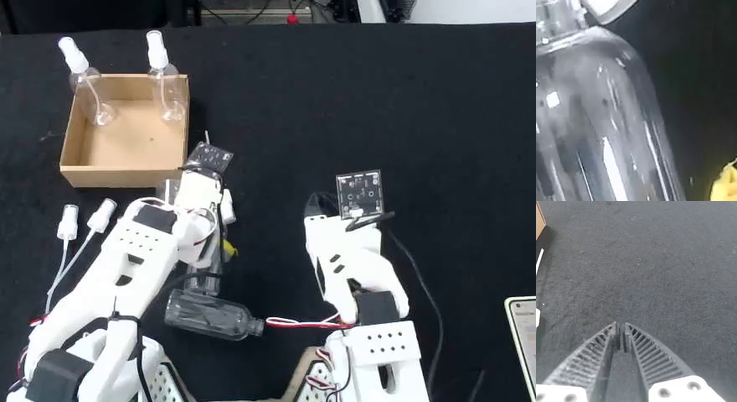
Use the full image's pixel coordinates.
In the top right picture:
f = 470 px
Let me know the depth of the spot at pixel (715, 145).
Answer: about 16.6 centimeters
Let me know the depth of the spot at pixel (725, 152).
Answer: about 16.7 centimeters
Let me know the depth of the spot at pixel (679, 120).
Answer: about 16.4 centimeters
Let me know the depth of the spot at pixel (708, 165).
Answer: about 16.7 centimeters
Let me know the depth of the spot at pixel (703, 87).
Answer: about 16.3 centimeters
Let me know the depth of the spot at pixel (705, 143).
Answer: about 16.6 centimeters
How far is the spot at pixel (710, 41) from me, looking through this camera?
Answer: about 16.2 centimeters
